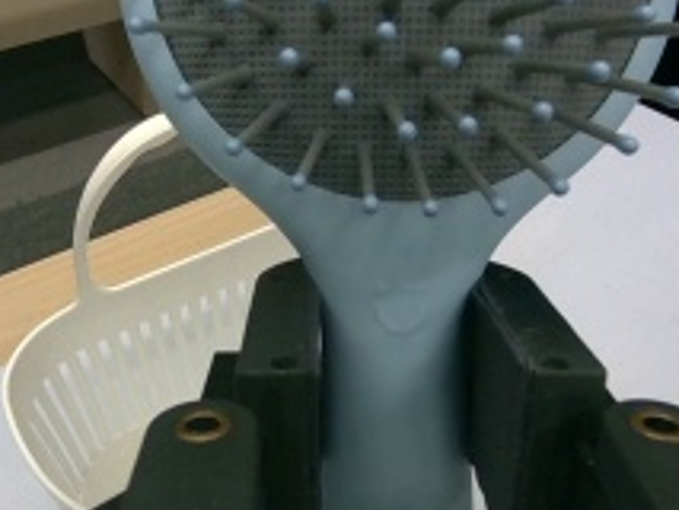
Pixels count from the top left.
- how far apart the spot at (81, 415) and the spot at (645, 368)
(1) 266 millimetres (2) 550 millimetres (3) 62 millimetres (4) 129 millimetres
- (1)
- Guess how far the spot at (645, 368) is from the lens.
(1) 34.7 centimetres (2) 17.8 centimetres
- (1)
